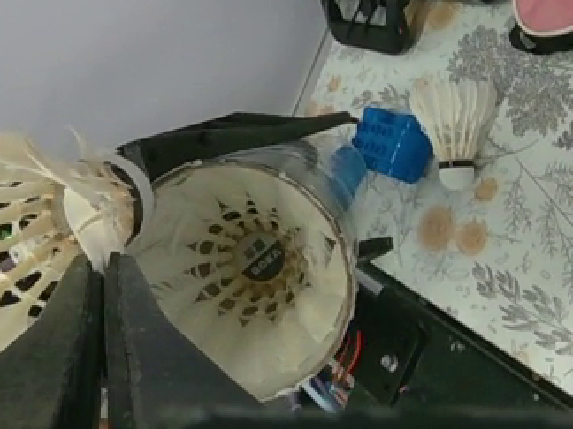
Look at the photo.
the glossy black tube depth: not in this picture
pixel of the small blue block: (389, 145)
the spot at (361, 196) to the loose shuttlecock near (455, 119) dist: 157 millimeters
